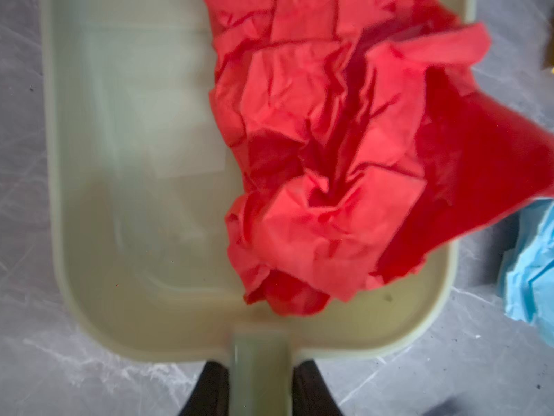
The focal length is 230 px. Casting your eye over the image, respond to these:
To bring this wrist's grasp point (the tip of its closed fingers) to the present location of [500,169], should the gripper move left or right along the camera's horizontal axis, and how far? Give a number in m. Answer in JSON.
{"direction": "right", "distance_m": 0.060}

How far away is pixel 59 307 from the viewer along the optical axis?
115mm

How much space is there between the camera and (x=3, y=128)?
10.2 cm

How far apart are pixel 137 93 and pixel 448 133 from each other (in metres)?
0.124

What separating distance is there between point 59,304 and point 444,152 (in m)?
0.178

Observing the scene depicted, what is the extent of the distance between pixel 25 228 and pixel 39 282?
0.027 meters

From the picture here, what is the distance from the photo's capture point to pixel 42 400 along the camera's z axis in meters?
0.119

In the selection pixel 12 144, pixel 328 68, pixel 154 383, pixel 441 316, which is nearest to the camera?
pixel 328 68

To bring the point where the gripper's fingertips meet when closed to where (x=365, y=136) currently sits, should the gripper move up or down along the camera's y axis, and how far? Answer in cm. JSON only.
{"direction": "up", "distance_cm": 6.5}

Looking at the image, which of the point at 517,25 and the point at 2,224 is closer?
the point at 2,224

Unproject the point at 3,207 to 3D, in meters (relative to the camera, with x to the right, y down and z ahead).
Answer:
(-0.137, 0.000, 0.106)

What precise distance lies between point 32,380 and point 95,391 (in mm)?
32

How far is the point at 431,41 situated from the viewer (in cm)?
5.9

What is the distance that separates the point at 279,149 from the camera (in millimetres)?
69

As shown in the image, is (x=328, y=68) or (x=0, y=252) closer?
(x=328, y=68)

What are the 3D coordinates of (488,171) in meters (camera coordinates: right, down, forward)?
(0.050, -0.008, 0.060)

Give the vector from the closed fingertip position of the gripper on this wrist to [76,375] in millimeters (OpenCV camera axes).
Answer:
(-102, 36, 26)

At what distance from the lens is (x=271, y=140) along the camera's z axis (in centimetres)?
6.9

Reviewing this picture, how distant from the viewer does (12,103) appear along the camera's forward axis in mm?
102

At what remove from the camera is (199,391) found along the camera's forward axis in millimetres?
62

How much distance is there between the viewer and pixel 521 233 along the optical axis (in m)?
0.146

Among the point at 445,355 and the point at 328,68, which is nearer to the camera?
the point at 328,68

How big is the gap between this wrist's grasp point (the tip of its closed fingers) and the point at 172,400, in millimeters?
84

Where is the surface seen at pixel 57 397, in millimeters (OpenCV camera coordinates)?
(-120, 97, 120)

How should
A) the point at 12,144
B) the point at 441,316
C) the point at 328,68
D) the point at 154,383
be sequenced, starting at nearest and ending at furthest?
the point at 328,68 → the point at 12,144 → the point at 154,383 → the point at 441,316

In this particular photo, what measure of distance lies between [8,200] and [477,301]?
0.274m

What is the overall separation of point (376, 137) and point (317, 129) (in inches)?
0.60
